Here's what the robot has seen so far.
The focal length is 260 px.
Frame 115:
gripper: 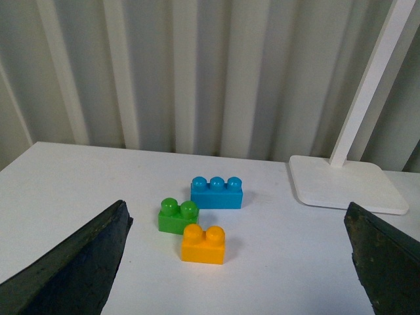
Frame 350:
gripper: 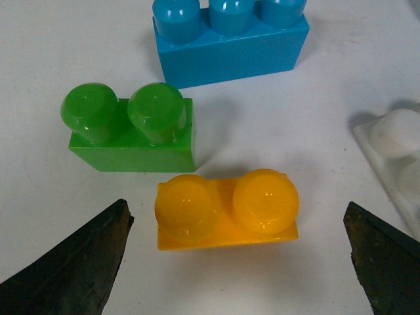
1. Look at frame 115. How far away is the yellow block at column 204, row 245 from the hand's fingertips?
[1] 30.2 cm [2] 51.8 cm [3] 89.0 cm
1
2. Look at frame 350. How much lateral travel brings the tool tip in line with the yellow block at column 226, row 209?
0.3 cm left
